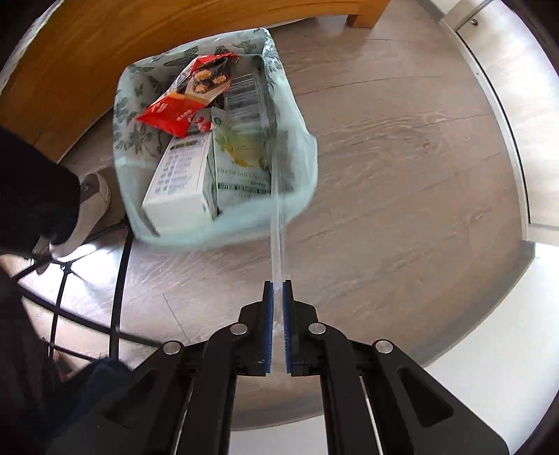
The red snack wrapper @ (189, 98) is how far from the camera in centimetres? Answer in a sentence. Seen from the camera, the red snack wrapper @ (189, 98) lies at a depth of 21.6 centimetres.
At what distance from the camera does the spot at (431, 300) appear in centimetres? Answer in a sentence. From the lens, the spot at (431, 300) is about 43.2 centimetres away.
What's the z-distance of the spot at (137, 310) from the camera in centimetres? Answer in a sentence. The spot at (137, 310) lies at roughly 42.9 centimetres from the camera.
